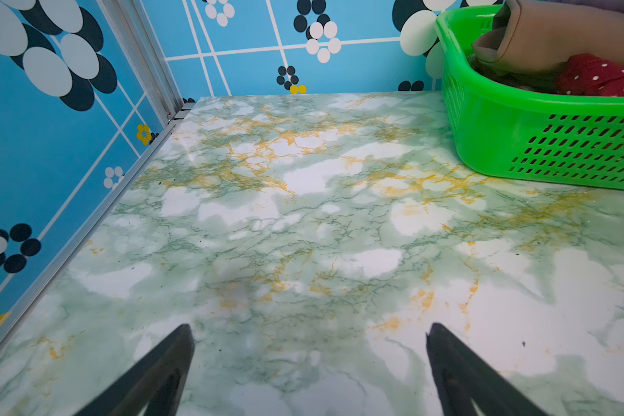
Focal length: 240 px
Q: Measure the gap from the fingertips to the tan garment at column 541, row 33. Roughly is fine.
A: 0.32 m
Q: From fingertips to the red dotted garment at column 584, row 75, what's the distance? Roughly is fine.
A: 0.31 m
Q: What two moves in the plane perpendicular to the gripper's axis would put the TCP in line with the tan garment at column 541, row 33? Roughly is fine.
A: 0.22 m to the right, 0.12 m up
